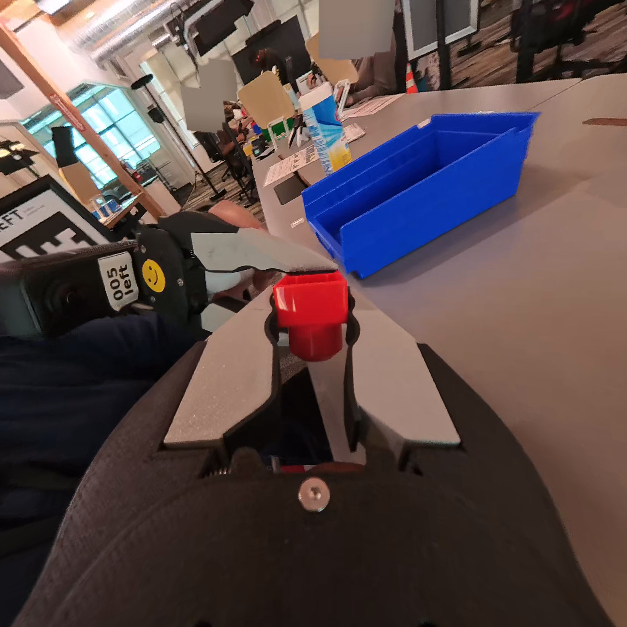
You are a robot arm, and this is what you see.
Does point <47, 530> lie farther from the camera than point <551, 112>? No
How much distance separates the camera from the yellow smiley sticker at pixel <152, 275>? About 20.5 centimetres
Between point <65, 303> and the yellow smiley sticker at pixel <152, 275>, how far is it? About 6.0 centimetres
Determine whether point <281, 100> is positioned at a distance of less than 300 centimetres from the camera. Yes
